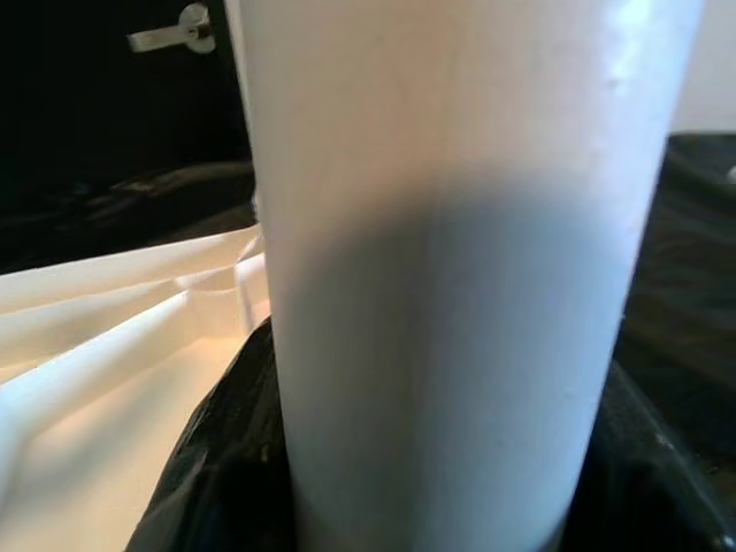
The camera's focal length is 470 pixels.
The distance from the camera to the point at (427, 104) is five centimetres.
Of the point at (38, 409) and the point at (327, 476), the camera is closer to the point at (327, 476).
The point at (47, 446) and the point at (581, 481) are twenty-two centimetres apart.
Out of the point at (581, 481) and the point at (47, 446), closest to the camera is the point at (581, 481).
The picture puts the point at (144, 375) at a depth of twenty-three centimetres.
From the point at (90, 381) to the point at (427, 104) it is twenty-four centimetres.
The point at (90, 381) lies at roughly twenty-three centimetres from the camera.
